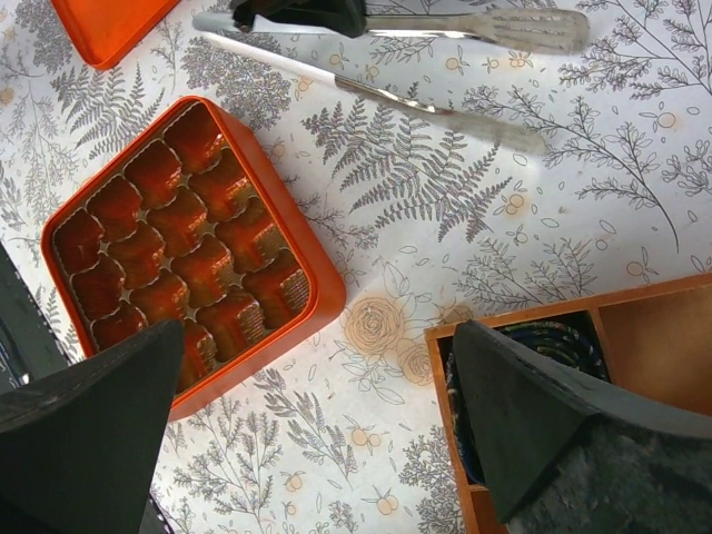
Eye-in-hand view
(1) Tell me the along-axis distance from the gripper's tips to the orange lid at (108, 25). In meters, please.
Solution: 0.389
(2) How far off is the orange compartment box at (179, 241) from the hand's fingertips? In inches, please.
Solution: 9.1
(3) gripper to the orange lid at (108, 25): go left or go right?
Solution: left
